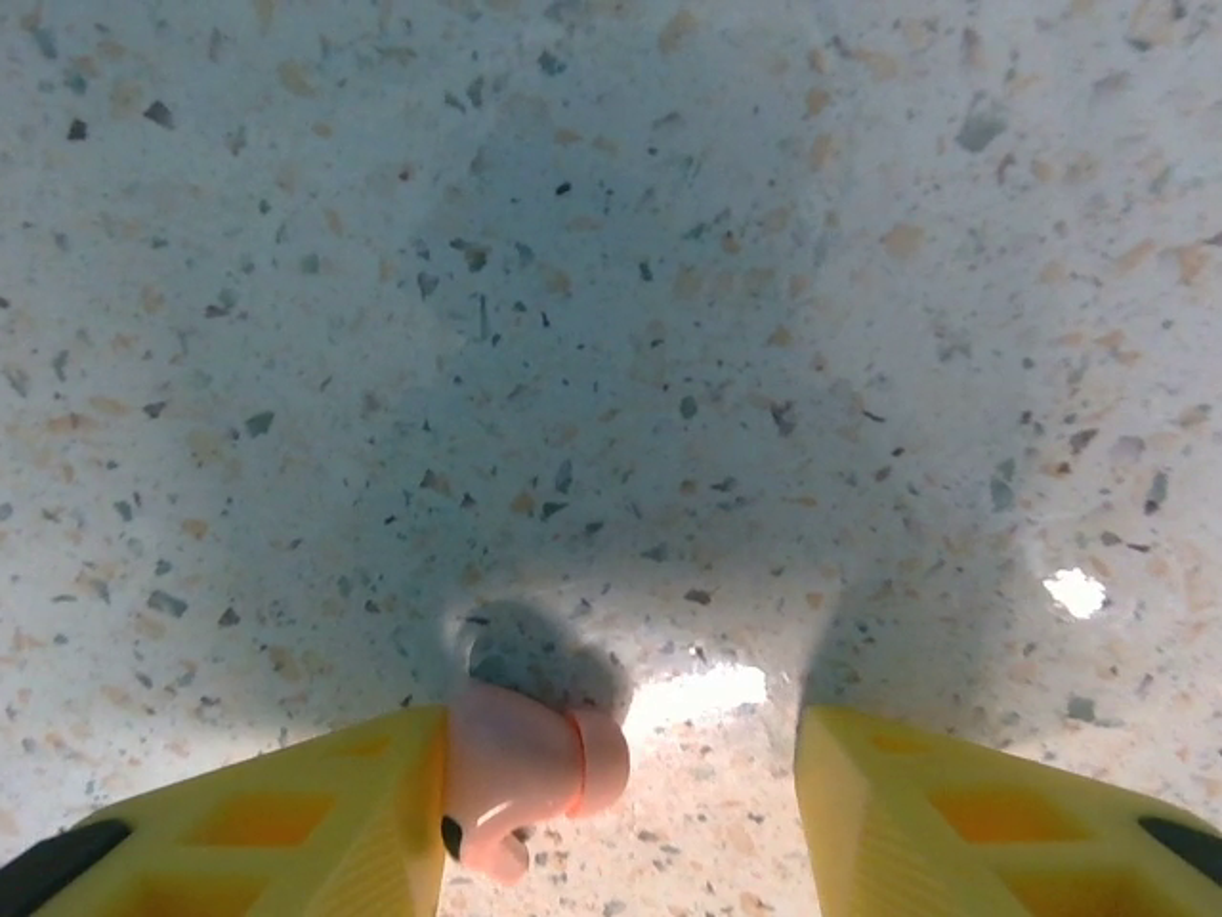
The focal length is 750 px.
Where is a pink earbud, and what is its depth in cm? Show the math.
Location: (520, 767)
Edges: (447, 772), (605, 810)
Size in the image = sqrt((605 - 447)^2 + (810 - 772)^2) = 163 px
Real size: about 1.9 cm
Depth = focal length * real size / size in the image = 750 * 1.9 / 163 = 8.7 cm
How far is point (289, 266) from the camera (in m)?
0.075
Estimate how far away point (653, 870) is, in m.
0.102
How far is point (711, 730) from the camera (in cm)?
9.3
